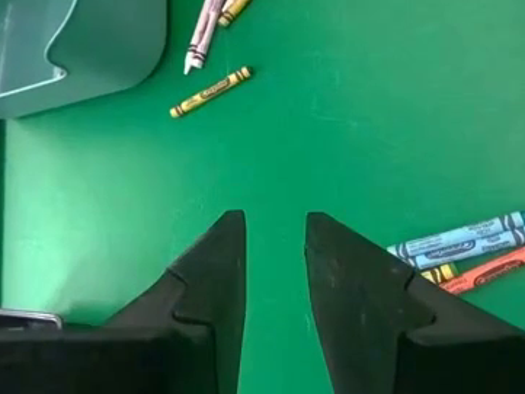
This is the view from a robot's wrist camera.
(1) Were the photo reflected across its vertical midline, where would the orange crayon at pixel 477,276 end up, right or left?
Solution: Left
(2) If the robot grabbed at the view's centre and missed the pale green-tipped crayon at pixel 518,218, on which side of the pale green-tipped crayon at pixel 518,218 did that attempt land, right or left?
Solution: Left
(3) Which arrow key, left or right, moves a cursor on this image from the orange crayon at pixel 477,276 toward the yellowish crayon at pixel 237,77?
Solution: Left
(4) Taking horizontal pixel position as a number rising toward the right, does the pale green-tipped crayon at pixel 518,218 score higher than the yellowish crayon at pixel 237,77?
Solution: Yes
